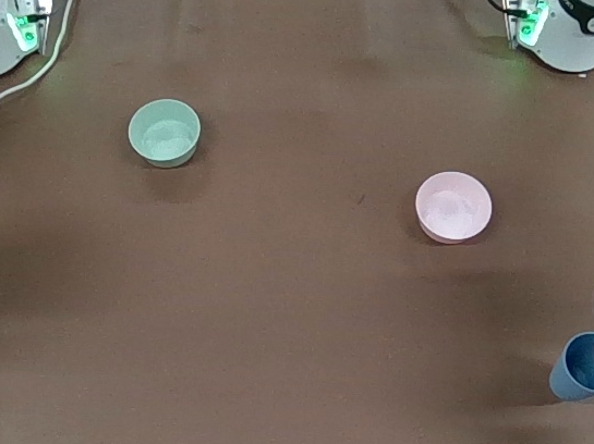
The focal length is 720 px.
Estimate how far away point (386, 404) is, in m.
1.077
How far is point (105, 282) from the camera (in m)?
1.160
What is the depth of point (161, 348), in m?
1.119
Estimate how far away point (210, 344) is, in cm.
111.9
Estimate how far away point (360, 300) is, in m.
1.134
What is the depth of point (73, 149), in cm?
124.8
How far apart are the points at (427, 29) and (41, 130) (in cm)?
72.3
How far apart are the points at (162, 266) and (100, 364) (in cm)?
18.6
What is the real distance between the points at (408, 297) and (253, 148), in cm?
37.1
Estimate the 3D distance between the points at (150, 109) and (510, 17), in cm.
68.1
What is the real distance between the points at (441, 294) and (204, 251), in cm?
38.8
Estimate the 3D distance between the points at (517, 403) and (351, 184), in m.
0.441
